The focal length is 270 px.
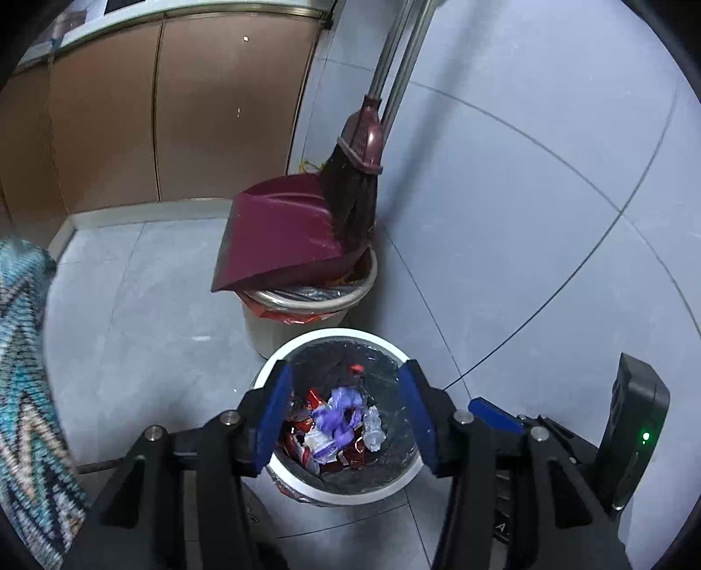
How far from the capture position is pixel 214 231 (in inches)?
32.31

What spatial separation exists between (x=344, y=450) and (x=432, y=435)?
0.382 m

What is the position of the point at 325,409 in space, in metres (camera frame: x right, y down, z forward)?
(-0.036, 0.189, 0.415)

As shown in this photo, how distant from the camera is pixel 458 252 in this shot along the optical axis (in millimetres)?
349

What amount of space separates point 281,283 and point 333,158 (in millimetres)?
245

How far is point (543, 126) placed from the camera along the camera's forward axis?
18.9 cm

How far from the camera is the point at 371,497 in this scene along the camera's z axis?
0.804 ft

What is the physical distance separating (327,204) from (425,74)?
0.312 metres

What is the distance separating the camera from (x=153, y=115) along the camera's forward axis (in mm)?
493

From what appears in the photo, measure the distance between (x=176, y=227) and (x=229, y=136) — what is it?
37.0 centimetres

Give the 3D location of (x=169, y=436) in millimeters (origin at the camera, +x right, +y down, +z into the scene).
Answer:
(-60, 48, 67)

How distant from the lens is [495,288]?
29.1 centimetres

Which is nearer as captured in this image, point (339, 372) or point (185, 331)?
point (339, 372)

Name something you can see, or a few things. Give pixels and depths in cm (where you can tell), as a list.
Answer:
- maroon dustpan [280,236]: 42.4 cm
- white bin [280,355]
- broom [355,188]: 32.0 cm

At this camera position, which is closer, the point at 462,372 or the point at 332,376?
the point at 462,372

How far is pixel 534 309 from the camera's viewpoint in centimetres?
24.0

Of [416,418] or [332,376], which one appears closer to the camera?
[416,418]

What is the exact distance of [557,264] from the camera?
208 millimetres
